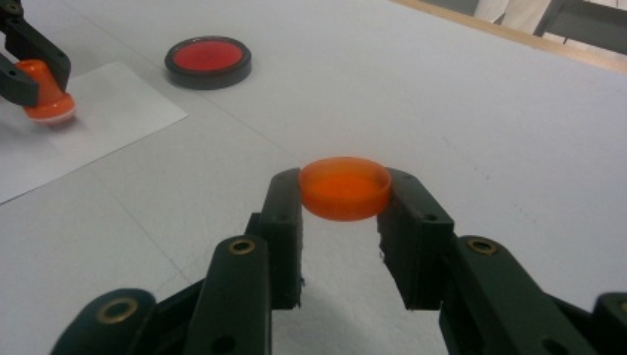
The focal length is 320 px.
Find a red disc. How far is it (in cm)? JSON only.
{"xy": [207, 55], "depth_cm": 26.3}
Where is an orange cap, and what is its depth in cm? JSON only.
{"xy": [53, 111], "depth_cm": 19.5}
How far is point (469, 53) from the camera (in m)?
0.315
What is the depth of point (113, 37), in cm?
30.0
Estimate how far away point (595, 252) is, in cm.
16.3
